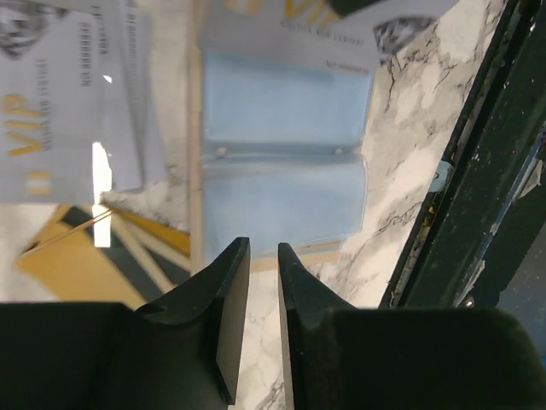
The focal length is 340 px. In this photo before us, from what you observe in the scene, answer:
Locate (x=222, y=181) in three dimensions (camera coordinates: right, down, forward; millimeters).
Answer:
(-29, -15, 185)

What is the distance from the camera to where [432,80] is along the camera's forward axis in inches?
8.21

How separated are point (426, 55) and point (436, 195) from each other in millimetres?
122

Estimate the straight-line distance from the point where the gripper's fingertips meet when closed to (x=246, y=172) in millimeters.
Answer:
54

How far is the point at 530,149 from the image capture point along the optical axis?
10.50 inches

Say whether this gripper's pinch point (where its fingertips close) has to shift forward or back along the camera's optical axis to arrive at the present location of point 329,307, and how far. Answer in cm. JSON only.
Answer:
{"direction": "back", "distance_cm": 7.3}

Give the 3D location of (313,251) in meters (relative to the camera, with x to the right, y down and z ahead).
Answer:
(0.025, 0.028, 0.223)

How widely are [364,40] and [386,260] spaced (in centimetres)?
17.9

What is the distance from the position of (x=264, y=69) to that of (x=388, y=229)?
0.497 ft

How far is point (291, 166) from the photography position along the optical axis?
0.192 meters

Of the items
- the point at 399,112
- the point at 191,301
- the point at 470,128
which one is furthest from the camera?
the point at 470,128

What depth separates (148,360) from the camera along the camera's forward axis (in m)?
0.043

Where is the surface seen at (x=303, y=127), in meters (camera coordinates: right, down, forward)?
(0.015, -0.045, 0.183)

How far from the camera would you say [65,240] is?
170mm

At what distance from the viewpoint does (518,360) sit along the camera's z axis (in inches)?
1.20

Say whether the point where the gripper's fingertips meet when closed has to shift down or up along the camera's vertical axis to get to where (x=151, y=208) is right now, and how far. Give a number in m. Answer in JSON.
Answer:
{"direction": "up", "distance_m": 0.019}

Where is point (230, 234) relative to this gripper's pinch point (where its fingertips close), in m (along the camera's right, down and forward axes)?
(-0.020, -0.004, 0.048)

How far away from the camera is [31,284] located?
18.0 centimetres

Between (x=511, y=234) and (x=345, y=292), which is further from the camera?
(x=511, y=234)

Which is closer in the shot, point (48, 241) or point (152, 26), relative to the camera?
point (152, 26)

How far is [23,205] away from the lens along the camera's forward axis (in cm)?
16.2

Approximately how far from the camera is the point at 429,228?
0.282 metres

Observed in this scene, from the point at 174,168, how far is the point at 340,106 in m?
0.097

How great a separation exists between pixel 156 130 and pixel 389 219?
172 millimetres

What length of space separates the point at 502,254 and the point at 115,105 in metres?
0.341

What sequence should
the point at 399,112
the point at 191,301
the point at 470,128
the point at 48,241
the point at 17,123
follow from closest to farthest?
the point at 191,301 < the point at 17,123 < the point at 48,241 < the point at 399,112 < the point at 470,128

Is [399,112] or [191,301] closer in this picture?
[191,301]
